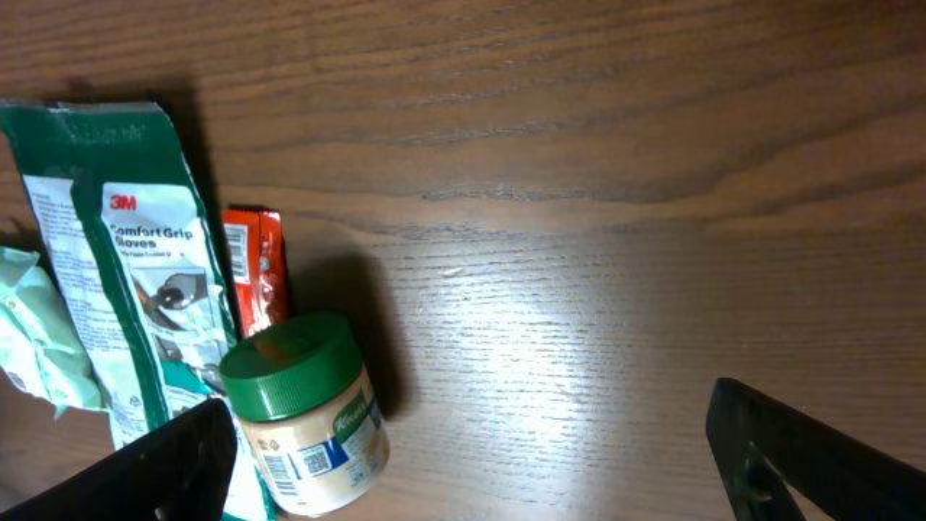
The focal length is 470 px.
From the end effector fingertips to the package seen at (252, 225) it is 200 mm.
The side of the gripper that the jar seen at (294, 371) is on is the left.
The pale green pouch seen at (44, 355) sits 349 mm from the gripper's fingertips.
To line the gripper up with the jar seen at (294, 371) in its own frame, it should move 75 mm left and 63 mm down.
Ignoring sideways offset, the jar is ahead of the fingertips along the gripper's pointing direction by 99 mm.
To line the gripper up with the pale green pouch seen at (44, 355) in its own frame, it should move 276 mm left and 115 mm down.
